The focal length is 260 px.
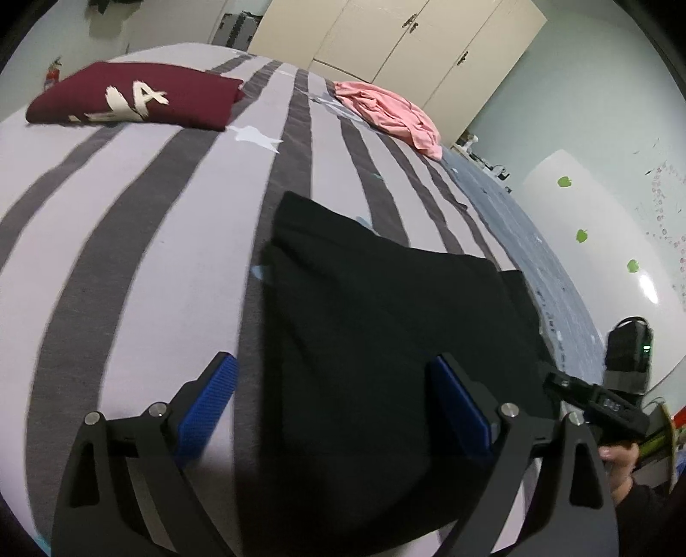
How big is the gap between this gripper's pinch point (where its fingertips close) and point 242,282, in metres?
0.060

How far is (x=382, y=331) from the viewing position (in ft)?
0.423

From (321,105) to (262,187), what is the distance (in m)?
0.412

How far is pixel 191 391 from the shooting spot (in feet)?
0.247

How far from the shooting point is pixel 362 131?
0.465 meters

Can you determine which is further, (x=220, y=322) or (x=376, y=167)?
(x=376, y=167)

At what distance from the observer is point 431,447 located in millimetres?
92

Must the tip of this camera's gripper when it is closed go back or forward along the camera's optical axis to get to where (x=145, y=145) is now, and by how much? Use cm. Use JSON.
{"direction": "forward", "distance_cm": 3.0}

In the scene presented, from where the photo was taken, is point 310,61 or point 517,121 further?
point 517,121

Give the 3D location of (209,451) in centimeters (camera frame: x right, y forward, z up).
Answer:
(-5.0, 7.9, -6.8)

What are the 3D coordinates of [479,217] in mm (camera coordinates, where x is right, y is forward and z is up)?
(298, 481, 129)

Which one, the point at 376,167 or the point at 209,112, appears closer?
the point at 209,112

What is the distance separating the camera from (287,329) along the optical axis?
0.391ft

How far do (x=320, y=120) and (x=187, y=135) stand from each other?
26.7 centimetres

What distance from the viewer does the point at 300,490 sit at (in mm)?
80

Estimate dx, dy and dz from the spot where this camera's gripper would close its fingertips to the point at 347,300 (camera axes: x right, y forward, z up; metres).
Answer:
(0.006, 0.003, 0.024)

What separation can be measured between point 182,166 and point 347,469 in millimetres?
221

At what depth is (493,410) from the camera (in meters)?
0.071

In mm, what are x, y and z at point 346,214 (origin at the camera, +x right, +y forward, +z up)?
(9, 228, 57)

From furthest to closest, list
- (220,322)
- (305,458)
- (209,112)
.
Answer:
1. (209,112)
2. (220,322)
3. (305,458)

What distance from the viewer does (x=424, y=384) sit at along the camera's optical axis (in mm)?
115

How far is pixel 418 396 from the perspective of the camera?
109mm

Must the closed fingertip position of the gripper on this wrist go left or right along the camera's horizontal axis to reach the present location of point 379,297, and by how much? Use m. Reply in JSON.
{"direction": "right", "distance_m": 0.024}

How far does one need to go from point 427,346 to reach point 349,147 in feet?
1.072

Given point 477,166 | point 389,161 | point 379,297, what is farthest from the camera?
point 477,166

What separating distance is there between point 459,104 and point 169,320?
2.049m

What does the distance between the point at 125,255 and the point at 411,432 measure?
0.165 meters
